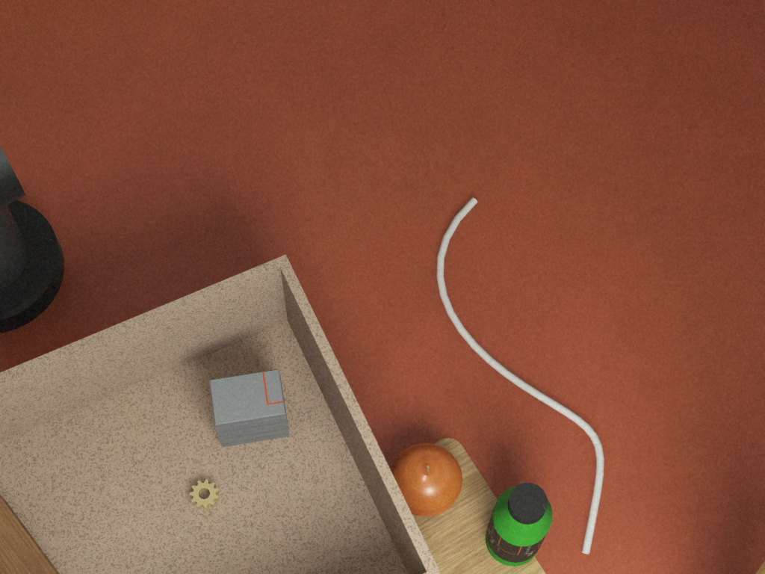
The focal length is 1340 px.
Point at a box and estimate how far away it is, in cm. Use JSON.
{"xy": [249, 408], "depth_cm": 113.1}
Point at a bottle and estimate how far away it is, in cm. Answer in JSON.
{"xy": [518, 525], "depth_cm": 105.4}
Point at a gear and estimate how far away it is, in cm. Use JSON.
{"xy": [208, 500], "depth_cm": 115.4}
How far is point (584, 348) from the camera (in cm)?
123.0
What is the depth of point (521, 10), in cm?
138.2
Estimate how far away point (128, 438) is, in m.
1.185
